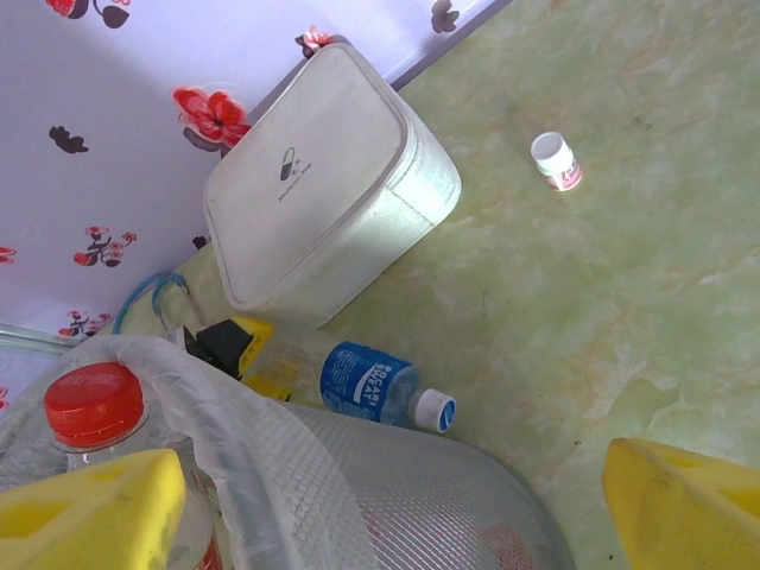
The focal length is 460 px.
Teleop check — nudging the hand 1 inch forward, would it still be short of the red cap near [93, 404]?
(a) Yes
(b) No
a

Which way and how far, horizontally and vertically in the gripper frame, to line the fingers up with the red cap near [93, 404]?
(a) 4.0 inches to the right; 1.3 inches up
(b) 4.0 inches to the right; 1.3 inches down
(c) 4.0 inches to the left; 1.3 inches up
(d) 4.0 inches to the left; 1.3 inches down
d

